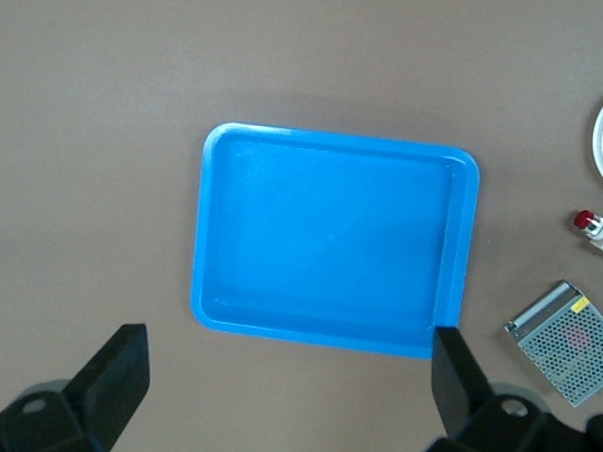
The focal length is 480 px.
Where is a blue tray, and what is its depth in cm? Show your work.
Position in the image: (334, 237)
Edges: (197, 223), (467, 256)
Span in the image = √((467 − 197)² + (256 − 223)²) = 272 px
Actual span ≈ 33.2 cm
Depth = focal length × actual span / span in the image = 480 × 33.2 / 272 = 58.6 cm
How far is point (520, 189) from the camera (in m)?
0.60
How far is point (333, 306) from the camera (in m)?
0.63
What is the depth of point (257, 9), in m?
0.60
